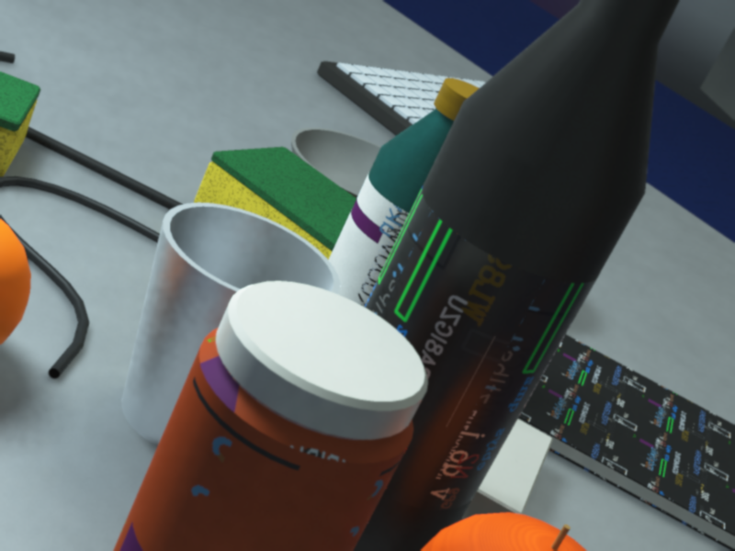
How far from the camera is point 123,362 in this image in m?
0.585

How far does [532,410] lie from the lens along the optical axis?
69.2 centimetres

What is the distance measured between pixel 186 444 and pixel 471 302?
0.405 feet

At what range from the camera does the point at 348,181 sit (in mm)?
892

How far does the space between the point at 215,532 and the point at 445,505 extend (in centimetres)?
13.8

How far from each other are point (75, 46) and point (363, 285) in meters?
0.370

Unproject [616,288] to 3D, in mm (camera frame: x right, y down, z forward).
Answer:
(183, 10, 941)

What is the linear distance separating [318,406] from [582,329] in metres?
0.492

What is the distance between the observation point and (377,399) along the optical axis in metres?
0.387

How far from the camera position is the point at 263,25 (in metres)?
1.156

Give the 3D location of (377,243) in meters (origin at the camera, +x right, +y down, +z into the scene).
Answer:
(0.005, -0.016, 0.646)

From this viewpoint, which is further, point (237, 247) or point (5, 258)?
point (237, 247)

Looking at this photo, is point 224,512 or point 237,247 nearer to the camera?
point 224,512

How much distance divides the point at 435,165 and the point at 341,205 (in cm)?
27.7

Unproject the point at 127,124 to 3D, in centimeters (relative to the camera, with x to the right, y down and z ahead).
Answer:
(-15.5, -9.8, 82.8)

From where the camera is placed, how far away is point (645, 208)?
1.154m

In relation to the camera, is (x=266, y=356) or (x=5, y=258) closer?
(x=266, y=356)

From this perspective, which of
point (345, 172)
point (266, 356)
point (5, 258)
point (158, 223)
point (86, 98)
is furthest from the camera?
point (345, 172)

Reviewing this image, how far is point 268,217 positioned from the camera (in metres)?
0.730

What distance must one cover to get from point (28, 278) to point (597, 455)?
318 mm

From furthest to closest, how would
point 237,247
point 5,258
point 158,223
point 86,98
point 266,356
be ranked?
point 86,98 → point 158,223 → point 237,247 → point 5,258 → point 266,356

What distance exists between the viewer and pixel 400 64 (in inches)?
48.58

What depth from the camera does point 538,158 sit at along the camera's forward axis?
0.446 m
